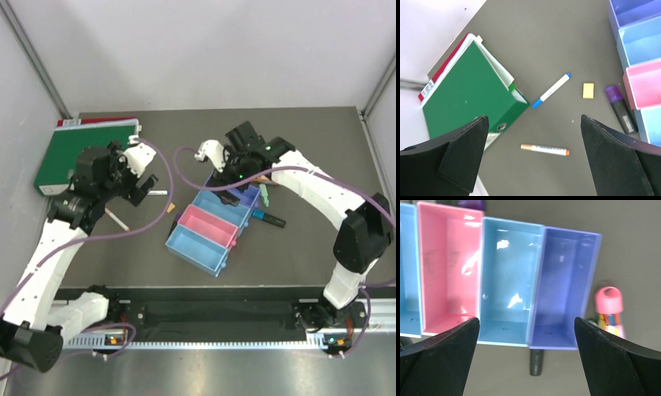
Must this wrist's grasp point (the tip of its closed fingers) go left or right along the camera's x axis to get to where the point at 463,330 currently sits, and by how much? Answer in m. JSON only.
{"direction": "left", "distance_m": 0.044}

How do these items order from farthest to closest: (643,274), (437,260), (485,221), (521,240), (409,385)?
(643,274) > (521,240) > (437,260) > (485,221) > (409,385)

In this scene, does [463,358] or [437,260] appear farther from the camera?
[437,260]

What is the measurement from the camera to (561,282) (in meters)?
0.29

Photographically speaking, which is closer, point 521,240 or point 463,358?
point 463,358

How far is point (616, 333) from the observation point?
0.916ft

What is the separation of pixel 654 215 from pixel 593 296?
16.6 cm

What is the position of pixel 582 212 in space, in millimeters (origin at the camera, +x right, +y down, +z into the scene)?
(85, -142, 257)

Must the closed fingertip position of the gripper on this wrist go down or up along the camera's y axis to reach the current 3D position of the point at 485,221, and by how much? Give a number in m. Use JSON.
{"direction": "up", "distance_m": 0.114}

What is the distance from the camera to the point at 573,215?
25.8 cm

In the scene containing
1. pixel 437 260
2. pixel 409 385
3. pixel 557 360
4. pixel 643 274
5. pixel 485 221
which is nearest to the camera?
pixel 409 385

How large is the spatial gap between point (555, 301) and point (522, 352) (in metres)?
0.13

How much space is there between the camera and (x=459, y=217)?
230 mm

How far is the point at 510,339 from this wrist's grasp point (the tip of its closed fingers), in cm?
10.4

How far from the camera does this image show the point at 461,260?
0.872 ft

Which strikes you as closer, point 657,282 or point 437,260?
point 437,260

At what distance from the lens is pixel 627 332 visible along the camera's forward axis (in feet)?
1.07

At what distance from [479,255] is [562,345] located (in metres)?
0.17

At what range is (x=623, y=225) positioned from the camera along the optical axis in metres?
0.27

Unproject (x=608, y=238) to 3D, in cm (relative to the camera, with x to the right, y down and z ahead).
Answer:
(13.4, -10.4, 27.1)

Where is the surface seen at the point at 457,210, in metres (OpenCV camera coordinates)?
(-0.088, -0.107, 0.190)

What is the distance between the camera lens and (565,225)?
0.26m

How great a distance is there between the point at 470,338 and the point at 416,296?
0.21 meters

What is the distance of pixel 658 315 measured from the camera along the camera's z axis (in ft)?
1.05

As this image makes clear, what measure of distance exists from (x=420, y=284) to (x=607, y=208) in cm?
30.2

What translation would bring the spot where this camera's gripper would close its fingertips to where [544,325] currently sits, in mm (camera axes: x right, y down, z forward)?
(30, 30, 156)

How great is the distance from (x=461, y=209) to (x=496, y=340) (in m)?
0.17
